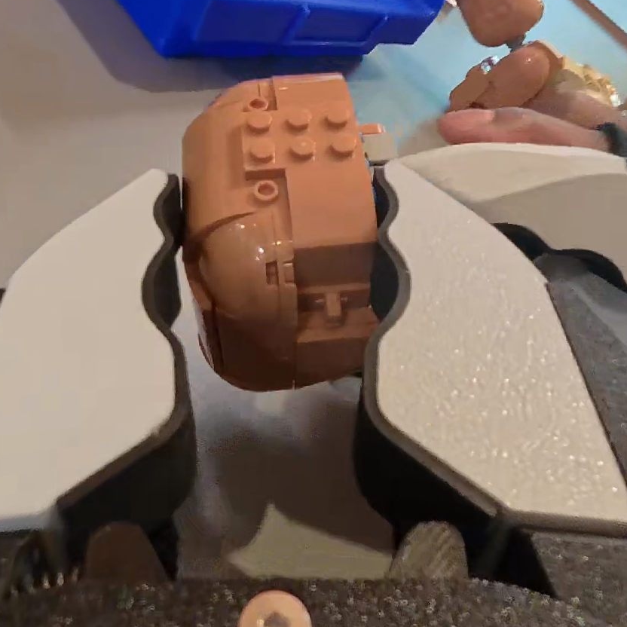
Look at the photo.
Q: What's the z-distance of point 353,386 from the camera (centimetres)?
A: 23.2
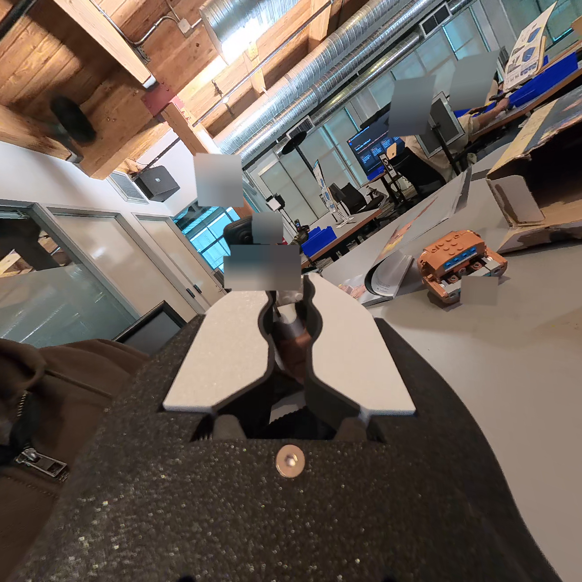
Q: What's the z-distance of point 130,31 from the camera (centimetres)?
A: 244.4
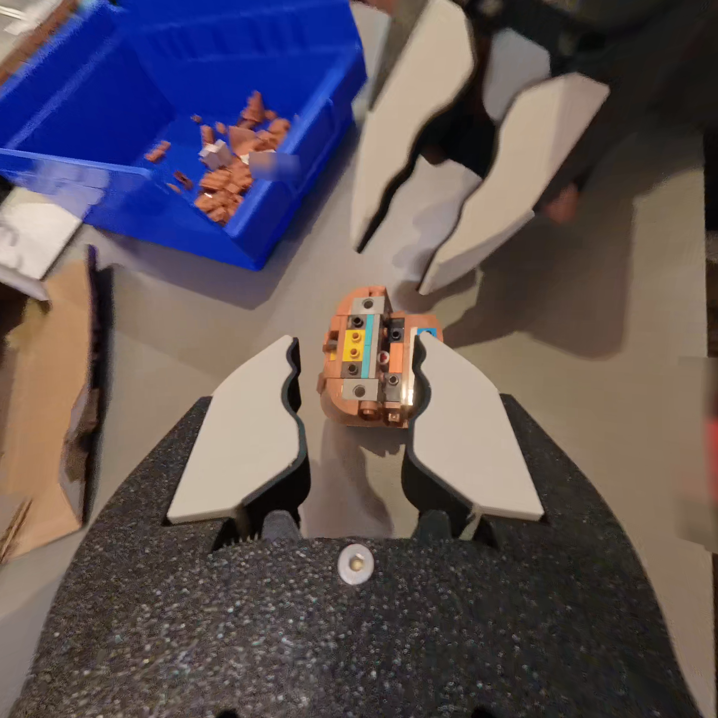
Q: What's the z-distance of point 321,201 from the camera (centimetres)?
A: 26.3
